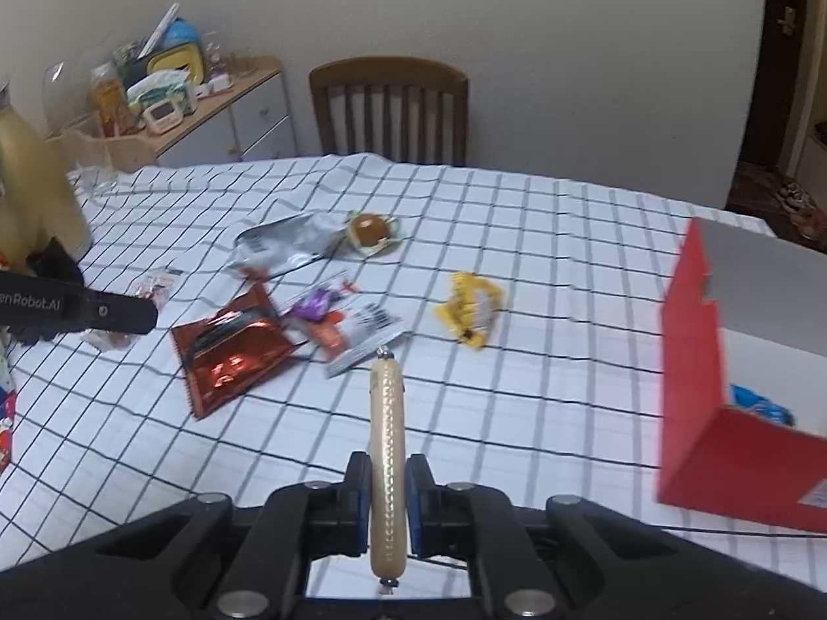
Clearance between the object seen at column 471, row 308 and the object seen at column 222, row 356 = 13 cm
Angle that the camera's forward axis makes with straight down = 49 degrees
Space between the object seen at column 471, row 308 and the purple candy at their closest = 9 cm
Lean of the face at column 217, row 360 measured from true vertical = 43 degrees
